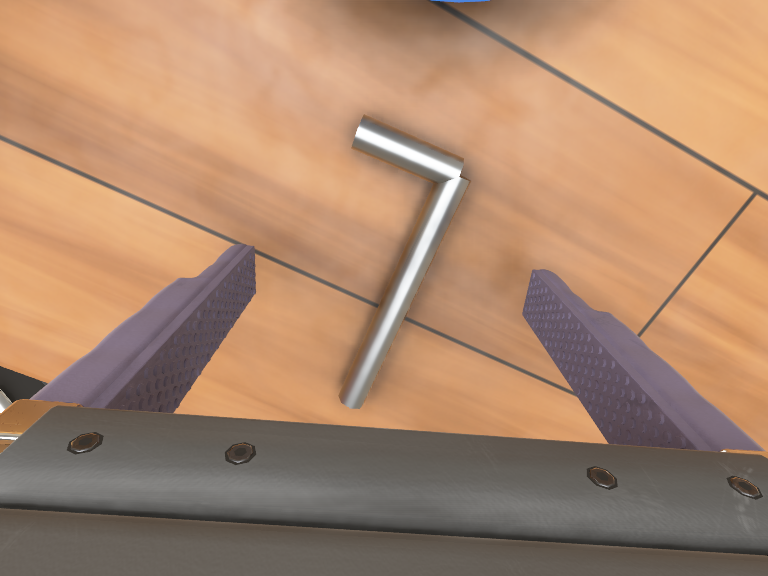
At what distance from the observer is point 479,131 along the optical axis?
0.679 ft

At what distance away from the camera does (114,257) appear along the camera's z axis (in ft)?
0.76

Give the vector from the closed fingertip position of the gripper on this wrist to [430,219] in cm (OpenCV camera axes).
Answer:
(1.8, -2.9, 0.0)

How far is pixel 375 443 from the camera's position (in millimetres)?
74

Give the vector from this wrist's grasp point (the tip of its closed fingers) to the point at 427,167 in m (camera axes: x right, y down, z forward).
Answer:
(0.016, -0.051, -0.010)

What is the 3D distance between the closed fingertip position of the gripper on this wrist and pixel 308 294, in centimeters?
5.6

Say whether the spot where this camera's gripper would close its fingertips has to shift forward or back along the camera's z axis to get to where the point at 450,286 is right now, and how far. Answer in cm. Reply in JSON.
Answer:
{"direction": "forward", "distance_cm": 3.0}

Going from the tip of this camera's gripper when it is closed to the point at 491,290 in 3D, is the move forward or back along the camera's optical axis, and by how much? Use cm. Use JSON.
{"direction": "forward", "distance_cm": 3.0}

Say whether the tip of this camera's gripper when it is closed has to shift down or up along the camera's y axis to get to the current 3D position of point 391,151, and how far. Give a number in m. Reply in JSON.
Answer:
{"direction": "up", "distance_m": 0.058}

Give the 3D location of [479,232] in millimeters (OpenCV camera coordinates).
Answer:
(49, -29, 226)

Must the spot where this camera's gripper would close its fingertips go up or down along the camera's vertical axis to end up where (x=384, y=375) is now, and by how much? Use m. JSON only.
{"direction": "down", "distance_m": 0.055}

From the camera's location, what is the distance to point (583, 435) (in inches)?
10.91

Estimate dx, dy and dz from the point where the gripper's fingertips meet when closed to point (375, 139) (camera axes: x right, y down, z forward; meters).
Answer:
(-0.008, -0.062, -0.015)

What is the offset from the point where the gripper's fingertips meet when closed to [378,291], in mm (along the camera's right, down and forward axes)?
(-7, 5, 31)

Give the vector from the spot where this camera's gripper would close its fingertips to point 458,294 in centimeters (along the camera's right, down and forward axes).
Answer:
(3.7, 0.7, 3.1)

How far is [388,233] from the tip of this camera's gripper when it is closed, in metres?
0.03

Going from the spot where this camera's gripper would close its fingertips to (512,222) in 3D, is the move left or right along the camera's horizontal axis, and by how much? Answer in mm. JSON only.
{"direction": "right", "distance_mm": 62}

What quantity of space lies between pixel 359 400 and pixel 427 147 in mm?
142
